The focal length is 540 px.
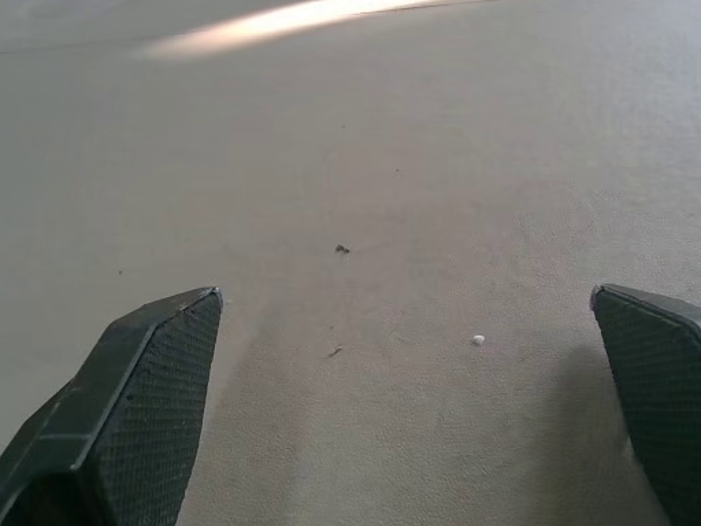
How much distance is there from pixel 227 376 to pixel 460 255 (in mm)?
60

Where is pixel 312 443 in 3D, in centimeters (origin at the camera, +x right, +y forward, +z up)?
(-0.7, 10.0, -3.4)

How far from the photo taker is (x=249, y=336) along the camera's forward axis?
0.122 metres

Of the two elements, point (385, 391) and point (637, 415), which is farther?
point (385, 391)

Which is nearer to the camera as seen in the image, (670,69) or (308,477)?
(308,477)

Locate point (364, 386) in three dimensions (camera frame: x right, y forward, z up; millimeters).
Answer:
(3, 107, -25)

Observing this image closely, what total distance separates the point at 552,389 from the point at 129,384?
7.4 cm

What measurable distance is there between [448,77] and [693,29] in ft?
0.284

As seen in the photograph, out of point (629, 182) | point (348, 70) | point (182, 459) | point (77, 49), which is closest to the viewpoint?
point (182, 459)

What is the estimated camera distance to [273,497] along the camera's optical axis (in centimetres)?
9.4

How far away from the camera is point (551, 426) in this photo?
0.310 feet

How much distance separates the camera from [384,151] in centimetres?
16.4

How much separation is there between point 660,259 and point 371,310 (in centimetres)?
6.4

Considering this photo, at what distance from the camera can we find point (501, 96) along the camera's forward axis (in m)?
0.173

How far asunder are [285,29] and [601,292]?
0.202m

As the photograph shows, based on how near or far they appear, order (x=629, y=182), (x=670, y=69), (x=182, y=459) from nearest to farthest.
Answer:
1. (x=182, y=459)
2. (x=629, y=182)
3. (x=670, y=69)

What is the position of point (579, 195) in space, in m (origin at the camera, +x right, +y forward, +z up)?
(0.058, 0.135, 0.017)

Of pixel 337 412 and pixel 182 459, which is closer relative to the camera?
pixel 182 459

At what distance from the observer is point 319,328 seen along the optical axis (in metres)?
0.120

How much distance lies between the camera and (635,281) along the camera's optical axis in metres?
0.113

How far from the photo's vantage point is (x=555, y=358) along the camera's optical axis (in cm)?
10.4

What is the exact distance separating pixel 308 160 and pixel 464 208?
0.176 feet

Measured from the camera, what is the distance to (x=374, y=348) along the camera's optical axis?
0.373 feet
